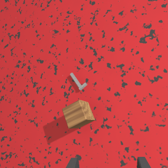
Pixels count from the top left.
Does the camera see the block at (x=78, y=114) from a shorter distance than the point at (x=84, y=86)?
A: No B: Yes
B
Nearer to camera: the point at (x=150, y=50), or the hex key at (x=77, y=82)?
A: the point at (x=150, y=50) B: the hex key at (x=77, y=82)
A
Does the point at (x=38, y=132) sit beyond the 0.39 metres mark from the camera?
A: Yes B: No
B
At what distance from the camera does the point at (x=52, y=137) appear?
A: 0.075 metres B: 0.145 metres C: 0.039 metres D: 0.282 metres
D
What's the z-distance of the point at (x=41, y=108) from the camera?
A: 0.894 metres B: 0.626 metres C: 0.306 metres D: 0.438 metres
C
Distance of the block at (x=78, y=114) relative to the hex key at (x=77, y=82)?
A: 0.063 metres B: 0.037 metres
A
